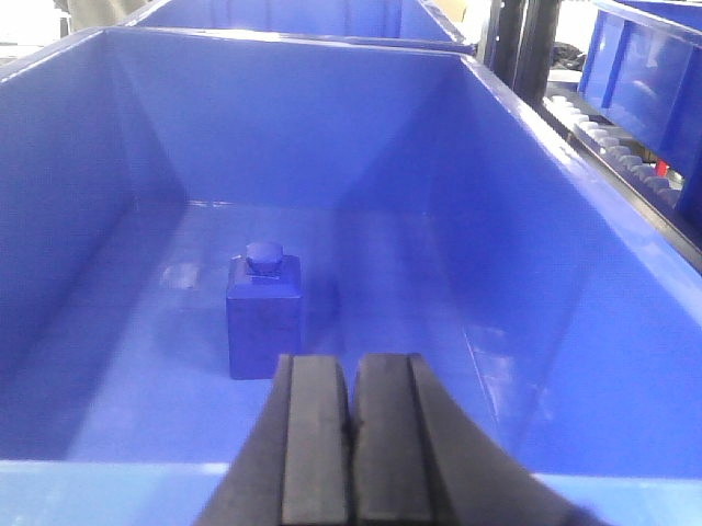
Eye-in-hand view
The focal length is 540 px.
[INFO] the spot at pixel (474,233) distance from lens (cm): 42
[INFO] camera depth of the spot at pixel (179,284) (cm): 45
[INFO] depth of the spot at pixel (112,55) (cm): 49
[INFO] depth of the spot at pixel (112,239) (cm): 50
[INFO] estimated depth of the spot at pixel (353,133) (cm): 54
[INFO] distance from camera to the spot at pixel (207,230) (cm): 52
